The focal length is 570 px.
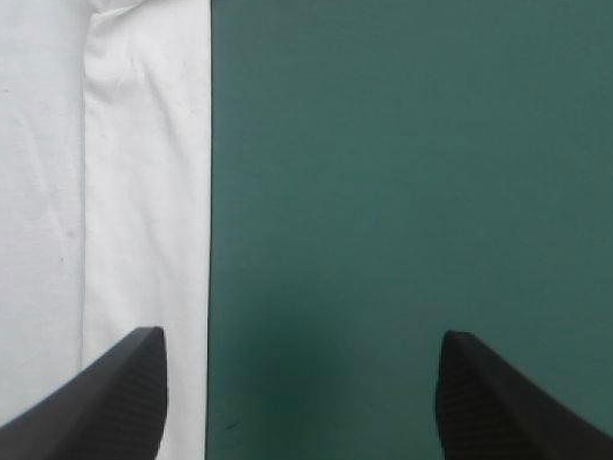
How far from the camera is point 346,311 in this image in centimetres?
32.0

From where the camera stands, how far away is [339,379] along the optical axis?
31.4 cm

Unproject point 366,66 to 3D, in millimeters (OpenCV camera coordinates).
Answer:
(37, -100, 346)

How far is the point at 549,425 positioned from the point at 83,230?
0.939ft

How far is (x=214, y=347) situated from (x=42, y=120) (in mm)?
165

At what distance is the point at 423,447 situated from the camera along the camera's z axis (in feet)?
1.017

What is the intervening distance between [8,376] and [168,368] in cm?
8.4

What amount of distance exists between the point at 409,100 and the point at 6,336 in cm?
26.4

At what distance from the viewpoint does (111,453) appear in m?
0.091

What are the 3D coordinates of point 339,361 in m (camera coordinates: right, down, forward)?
(0.018, 0.072, 0.316)

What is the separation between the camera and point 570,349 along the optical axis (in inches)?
12.65

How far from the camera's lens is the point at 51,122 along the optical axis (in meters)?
0.329

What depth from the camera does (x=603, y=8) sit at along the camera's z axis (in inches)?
14.12

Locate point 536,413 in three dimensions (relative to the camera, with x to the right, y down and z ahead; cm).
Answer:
(3.5, 2.8, 8.8)

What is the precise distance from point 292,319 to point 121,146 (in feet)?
0.460

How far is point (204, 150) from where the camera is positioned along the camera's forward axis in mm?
331

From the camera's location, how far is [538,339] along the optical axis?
322 millimetres

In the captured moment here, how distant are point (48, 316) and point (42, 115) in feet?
0.380
